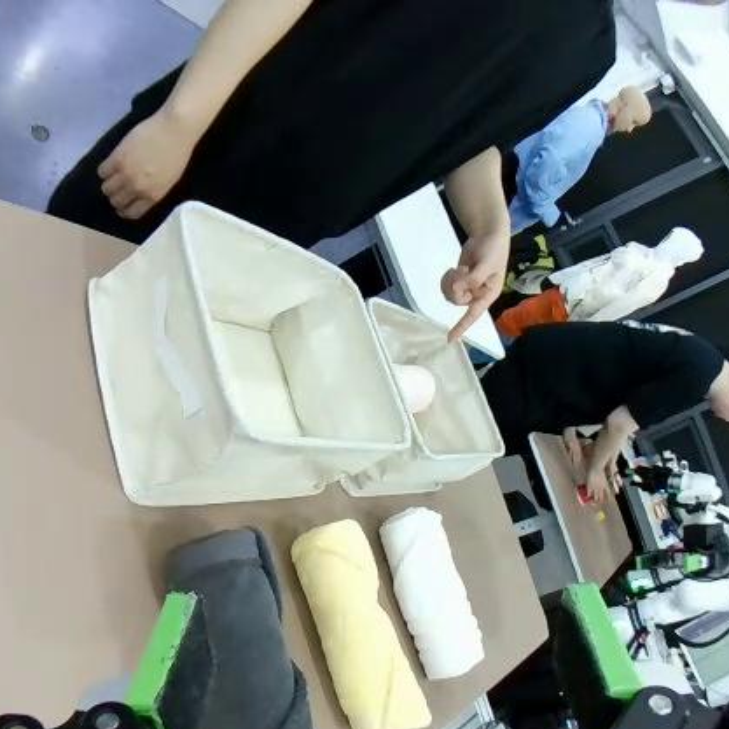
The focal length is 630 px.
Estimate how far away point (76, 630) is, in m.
0.39
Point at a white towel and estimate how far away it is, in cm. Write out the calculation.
Position in the image: (432, 595)
Endpoints: (403, 513), (459, 675)
Apparent size = sqrt((459 - 403)**2 + (675 - 513)**2) = 171 px
Real size ~ 21.3 cm
Depth = focal length * real size / apparent size = 630 * 21.3 / 171 = 78.5 cm
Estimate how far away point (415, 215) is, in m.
1.59
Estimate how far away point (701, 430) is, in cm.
427.7
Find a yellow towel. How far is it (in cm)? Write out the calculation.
Position in the image: (381, 698)
Endpoints: (322, 644), (388, 621)
Apparent size = sqrt((388 - 322)**2 + (644 - 621)**2) = 70 px
Real size ~ 6.8 cm
Depth = focal length * real size / apparent size = 630 * 6.8 / 70 = 61.2 cm
